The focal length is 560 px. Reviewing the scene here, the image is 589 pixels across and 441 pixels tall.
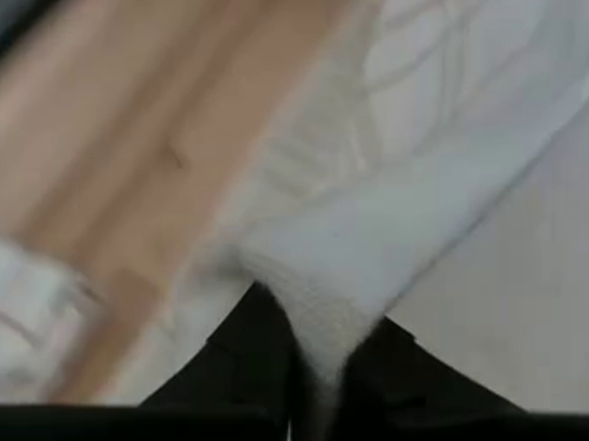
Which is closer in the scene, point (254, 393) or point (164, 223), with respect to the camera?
point (254, 393)

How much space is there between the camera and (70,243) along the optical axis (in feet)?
1.359

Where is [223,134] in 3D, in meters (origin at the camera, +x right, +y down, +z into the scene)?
(-0.060, -0.071, 0.461)

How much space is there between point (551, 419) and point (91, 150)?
46.4 cm

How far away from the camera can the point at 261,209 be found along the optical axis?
1.393 ft

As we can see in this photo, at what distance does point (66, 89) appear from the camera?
1.609 feet

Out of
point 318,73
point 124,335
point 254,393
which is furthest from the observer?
point 318,73

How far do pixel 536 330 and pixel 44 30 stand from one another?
50.0 centimetres

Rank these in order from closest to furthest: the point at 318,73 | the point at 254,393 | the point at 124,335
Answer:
the point at 254,393 < the point at 124,335 < the point at 318,73

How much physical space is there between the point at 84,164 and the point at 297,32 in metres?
0.228

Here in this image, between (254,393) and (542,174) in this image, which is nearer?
(254,393)

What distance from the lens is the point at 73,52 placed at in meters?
0.512

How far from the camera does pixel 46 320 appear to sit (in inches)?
14.22

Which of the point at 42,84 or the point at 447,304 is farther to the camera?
the point at 42,84

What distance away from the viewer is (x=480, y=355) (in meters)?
0.368

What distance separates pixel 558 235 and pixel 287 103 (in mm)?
224

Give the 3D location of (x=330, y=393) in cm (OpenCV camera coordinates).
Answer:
(0.5, 2.3, 7.7)

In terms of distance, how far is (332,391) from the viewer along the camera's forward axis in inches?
3.02

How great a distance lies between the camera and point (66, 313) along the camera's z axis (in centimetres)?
36.7

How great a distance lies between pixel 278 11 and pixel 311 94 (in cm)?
10.9

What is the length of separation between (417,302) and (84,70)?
14.05 inches

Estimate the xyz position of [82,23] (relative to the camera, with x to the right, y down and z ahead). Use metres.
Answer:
(-0.211, -0.197, 0.531)

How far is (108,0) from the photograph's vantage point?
0.547 metres
